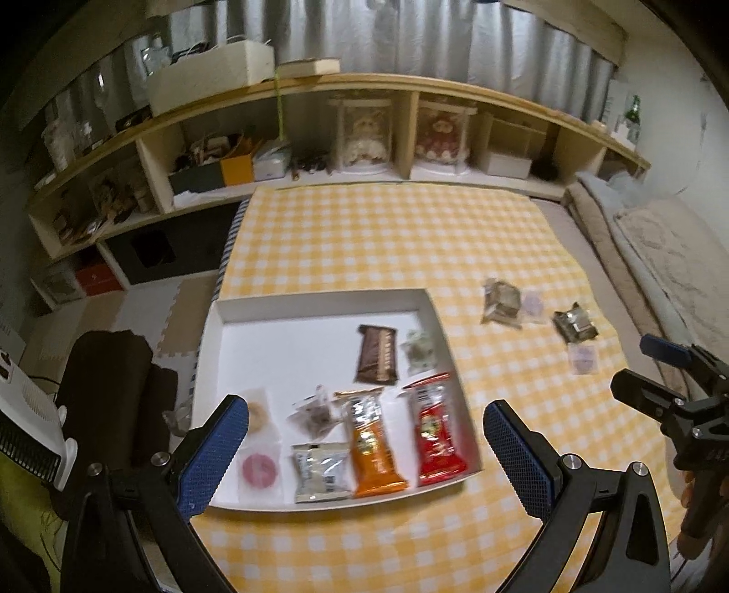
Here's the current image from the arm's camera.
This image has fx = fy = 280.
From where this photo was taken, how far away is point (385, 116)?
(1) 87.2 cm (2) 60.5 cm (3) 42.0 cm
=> (2) 60.5 cm
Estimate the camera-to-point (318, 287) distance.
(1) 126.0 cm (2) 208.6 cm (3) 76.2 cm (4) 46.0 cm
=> (4) 46.0 cm
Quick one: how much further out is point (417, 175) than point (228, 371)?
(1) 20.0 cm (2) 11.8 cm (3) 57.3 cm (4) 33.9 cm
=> (4) 33.9 cm
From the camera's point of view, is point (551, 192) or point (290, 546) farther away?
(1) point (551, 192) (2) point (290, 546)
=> (1) point (551, 192)
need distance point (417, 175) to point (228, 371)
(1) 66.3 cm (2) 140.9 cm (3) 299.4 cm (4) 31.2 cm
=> (1) 66.3 cm
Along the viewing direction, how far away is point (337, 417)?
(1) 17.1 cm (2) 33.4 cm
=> (2) 33.4 cm
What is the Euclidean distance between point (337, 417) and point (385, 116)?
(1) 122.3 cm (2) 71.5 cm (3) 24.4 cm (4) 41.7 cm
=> (2) 71.5 cm
